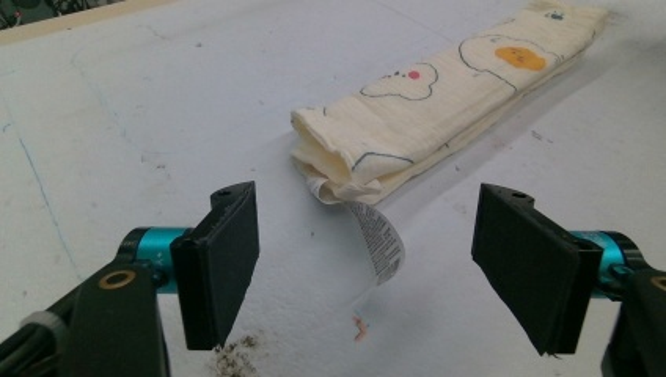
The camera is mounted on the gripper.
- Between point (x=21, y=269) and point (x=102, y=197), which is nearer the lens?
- point (x=21, y=269)
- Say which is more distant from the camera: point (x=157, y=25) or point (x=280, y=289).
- point (x=157, y=25)
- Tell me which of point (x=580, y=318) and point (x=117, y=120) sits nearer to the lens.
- point (x=580, y=318)
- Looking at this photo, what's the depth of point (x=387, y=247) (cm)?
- 16.9 centimeters
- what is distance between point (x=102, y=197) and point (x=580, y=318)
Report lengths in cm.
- 22.4 centimeters
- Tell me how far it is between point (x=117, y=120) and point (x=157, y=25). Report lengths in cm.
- 13.6 centimeters
